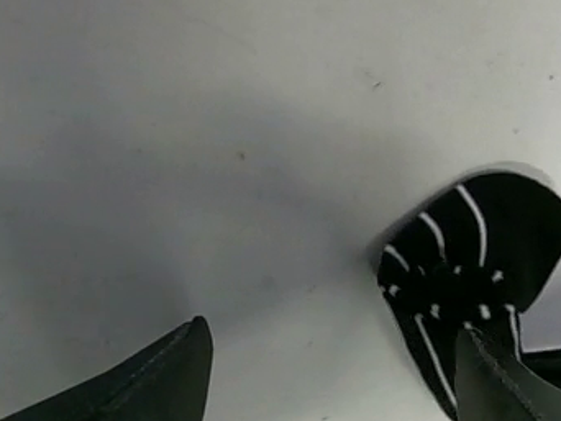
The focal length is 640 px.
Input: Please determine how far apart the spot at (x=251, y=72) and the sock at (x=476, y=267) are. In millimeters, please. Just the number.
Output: 92
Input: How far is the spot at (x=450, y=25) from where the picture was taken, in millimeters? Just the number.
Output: 151
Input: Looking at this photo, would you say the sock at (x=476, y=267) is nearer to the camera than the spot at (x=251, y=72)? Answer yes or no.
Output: No.
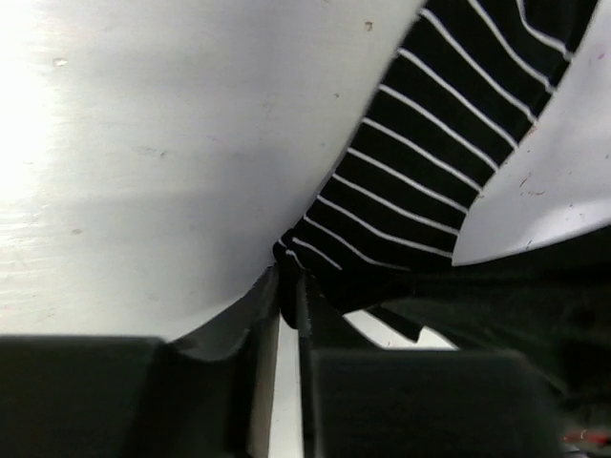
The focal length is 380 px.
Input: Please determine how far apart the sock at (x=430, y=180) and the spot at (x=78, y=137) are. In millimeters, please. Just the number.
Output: 128
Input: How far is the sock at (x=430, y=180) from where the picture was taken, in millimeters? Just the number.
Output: 158
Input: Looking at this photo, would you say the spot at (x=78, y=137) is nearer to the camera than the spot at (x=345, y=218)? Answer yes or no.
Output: Yes.
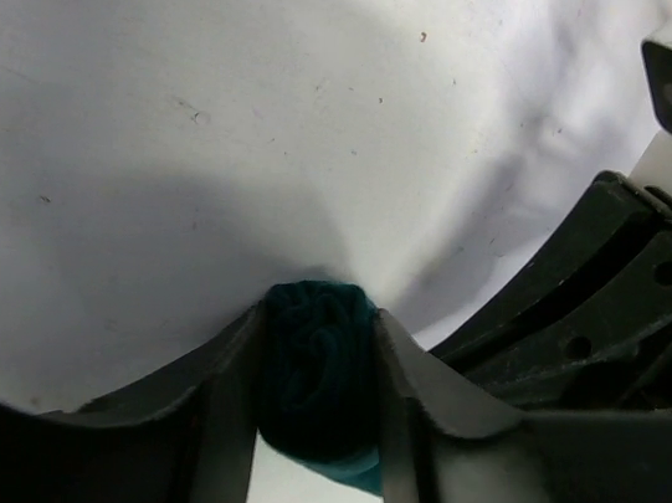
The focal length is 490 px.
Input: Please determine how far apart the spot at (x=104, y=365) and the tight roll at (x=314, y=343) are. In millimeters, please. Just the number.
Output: 54
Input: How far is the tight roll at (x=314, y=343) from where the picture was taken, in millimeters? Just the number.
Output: 135
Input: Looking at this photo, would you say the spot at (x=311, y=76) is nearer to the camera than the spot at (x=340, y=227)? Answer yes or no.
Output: Yes.
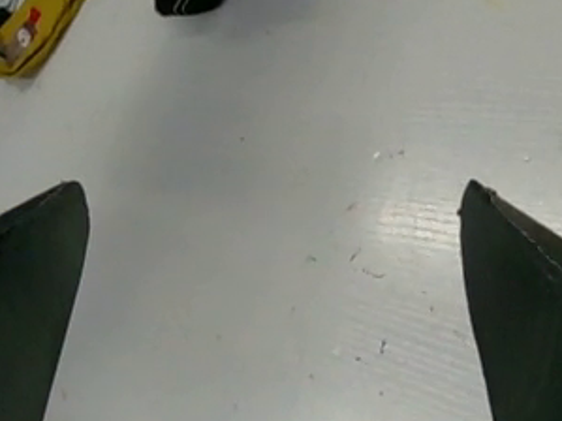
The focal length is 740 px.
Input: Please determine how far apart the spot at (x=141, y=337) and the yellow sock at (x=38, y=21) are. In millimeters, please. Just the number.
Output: 342
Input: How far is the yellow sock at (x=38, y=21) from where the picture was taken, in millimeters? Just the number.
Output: 683
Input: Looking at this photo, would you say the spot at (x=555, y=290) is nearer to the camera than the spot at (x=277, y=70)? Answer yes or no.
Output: Yes.
